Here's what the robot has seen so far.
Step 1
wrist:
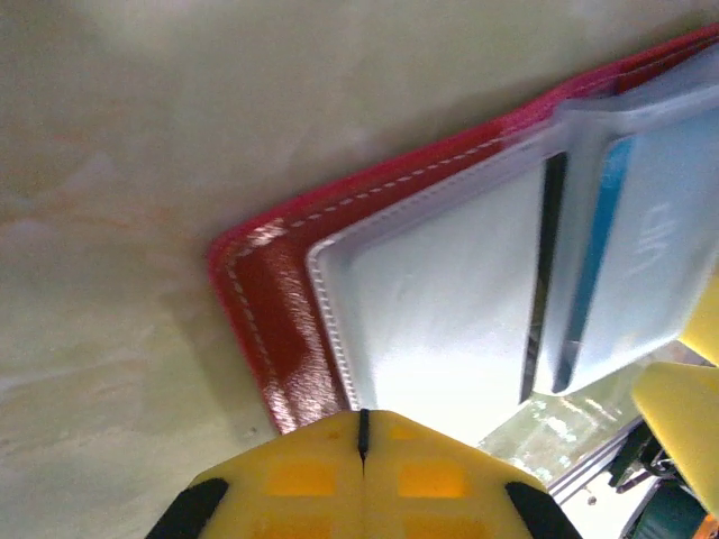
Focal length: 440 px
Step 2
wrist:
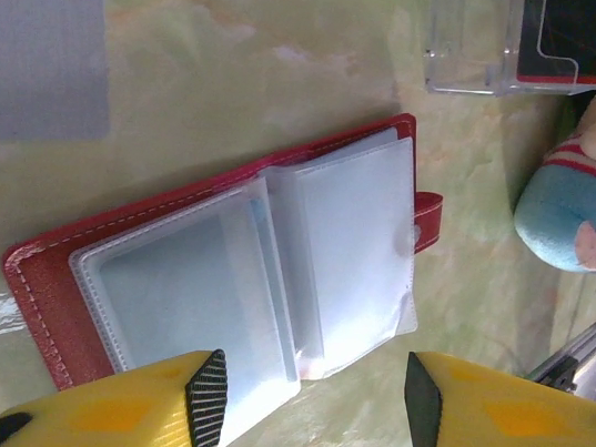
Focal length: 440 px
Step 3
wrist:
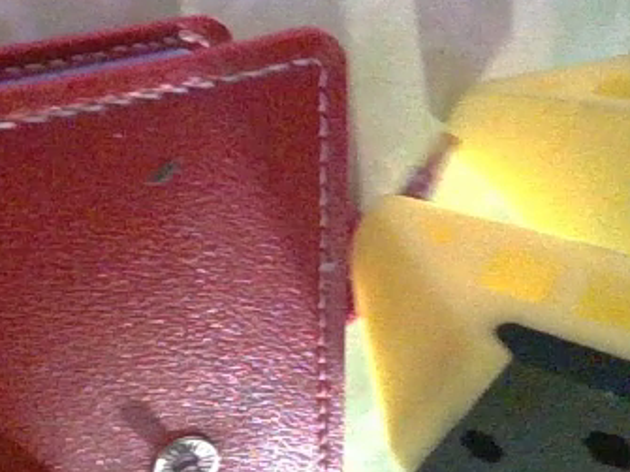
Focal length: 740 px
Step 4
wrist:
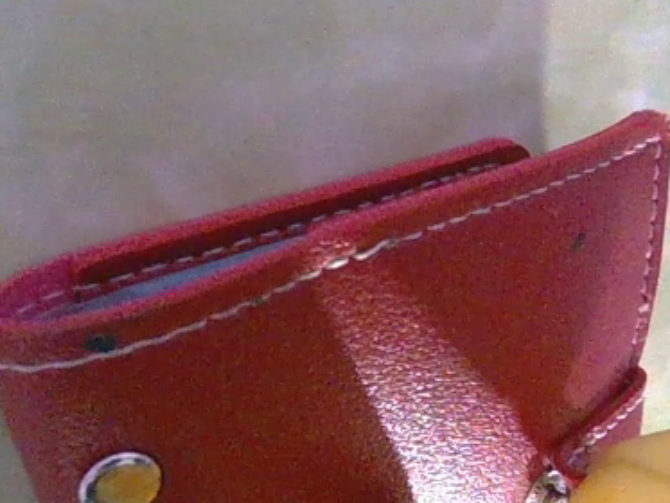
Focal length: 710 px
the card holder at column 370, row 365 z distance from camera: 7.2 cm
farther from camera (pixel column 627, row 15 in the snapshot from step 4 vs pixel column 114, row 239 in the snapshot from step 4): Pixel column 627, row 15 in the snapshot from step 4
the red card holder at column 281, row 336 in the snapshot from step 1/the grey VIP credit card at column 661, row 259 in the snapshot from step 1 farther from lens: The grey VIP credit card
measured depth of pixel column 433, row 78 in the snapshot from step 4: 8.2 cm
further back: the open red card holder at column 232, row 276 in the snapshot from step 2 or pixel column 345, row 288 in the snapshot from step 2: Pixel column 345, row 288 in the snapshot from step 2
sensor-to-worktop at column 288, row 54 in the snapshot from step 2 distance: 14.7 cm
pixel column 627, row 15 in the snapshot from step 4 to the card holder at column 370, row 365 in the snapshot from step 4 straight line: 6.4 cm
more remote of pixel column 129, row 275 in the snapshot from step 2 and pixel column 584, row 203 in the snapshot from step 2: Pixel column 584, row 203 in the snapshot from step 2
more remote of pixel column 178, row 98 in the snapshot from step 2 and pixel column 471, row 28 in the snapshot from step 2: Pixel column 471, row 28 in the snapshot from step 2
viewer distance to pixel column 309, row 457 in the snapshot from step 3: 10.8 cm
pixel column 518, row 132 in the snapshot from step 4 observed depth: 9.3 cm
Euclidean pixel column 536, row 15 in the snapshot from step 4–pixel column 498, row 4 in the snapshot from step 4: 0.7 cm
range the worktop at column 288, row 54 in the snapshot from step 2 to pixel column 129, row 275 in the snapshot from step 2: 8.8 cm
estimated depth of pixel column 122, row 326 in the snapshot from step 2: 12.6 cm
